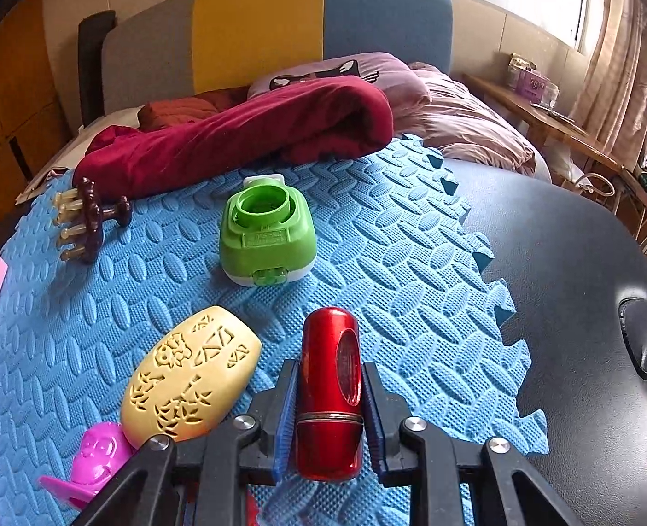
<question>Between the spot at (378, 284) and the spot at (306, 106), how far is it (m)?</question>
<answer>0.141 meters</answer>
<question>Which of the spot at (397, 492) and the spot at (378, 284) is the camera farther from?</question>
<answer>the spot at (378, 284)</answer>
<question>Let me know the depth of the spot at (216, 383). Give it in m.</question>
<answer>0.095 meters</answer>
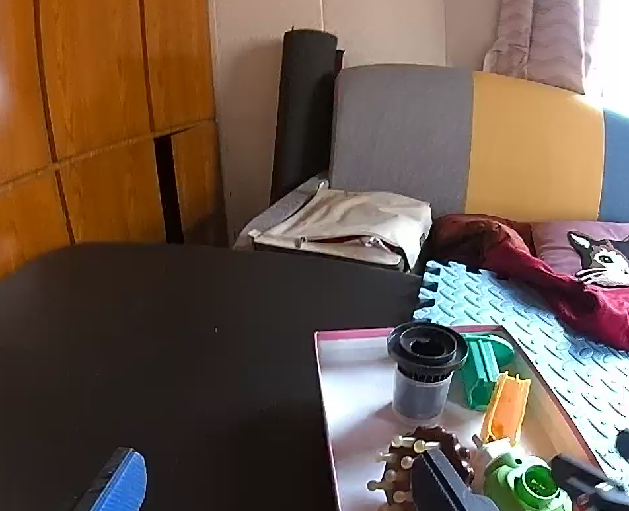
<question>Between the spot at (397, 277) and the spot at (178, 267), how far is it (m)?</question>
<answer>0.315 meters</answer>
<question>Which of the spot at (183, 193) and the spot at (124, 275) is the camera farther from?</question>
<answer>the spot at (183, 193)</answer>
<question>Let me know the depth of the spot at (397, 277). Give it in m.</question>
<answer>0.536 meters</answer>
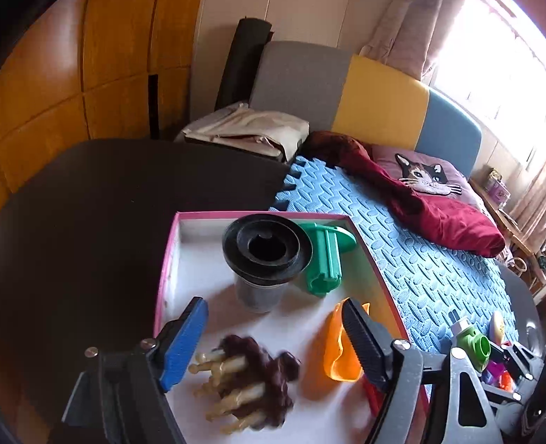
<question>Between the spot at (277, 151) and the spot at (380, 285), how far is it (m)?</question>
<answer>0.381 meters</answer>
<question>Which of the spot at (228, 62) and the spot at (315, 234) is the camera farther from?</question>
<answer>the spot at (228, 62)</answer>
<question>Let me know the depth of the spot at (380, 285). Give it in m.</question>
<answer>0.173 meters</answer>
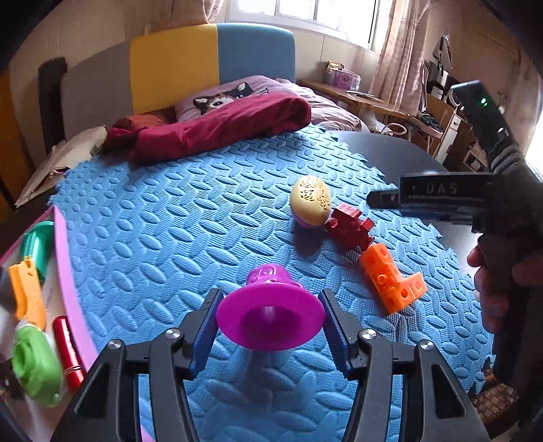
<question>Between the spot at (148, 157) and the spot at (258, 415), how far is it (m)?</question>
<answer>0.316 meters</answer>
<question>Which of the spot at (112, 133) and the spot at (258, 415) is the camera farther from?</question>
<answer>the spot at (112, 133)</answer>
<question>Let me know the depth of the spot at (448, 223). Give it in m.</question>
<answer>0.244 meters</answer>
